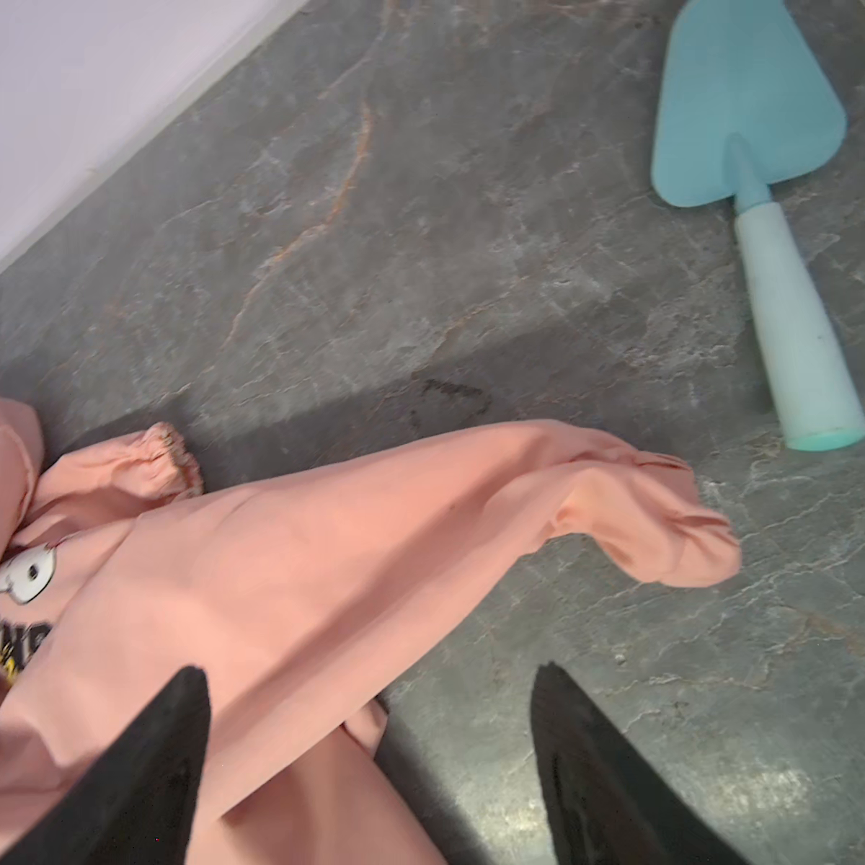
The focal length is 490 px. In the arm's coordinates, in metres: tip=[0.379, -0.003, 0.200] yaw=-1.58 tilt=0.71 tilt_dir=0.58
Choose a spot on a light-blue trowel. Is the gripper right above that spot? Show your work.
Light-blue trowel: pixel (755, 188)
Where the gripper would land: (478, 583)
Gap right in the picture ≈ 0.115 m
Gap up in the picture ≈ 0.160 m
Picture right, in the arm's axes = (cos(yaw), sin(yaw)) = (cos(-1.58), sin(-1.58)) = (-0.009, -1.000)
Picture up, in the arm's axes = (-sin(yaw), cos(yaw)) = (1.000, -0.009)
Move = gap right × picture right + gap up × picture up = 0.115 × (-0.009, -1.000) + 0.160 × (1.000, -0.009) = (0.159, -0.116) m
New position = tip + move = (0.379, -0.003) + (0.159, -0.116) = (0.538, -0.119) m
Length of the move = √(0.159² + (-0.116)²) = 0.197 m
Lined up (within 0.02 m)? 0.197 ≥ 0.02, so no
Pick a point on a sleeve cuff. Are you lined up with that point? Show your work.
Sleeve cuff: pixel (664, 532)
Where the gripper would land: (478, 583)
Gap right in the picture ≈ 0.064 m
Gap up in the picture ≈ 0.021 m
Picture right, in the arm's axes = (cos(yaw), sin(yaw)) = (cos(-1.58), sin(-1.58)) = (-0.009, -1.000)
Picture up, in the arm's axes = (-sin(yaw), cos(yaw)) = (1.000, -0.009)
Move = gap right × picture right + gap up × picture up = 0.064 × (-0.009, -1.000) + 0.021 × (1.000, -0.009) = (0.020, -0.064) m
New position = tip + move = (0.379, -0.003) + (0.020, -0.064) = (0.399, -0.067) m
Length of the move = √(0.020² + (-0.064)²) = 0.067 m
Lined up (within 0.02 m)? 0.067 ≥ 0.02, so no
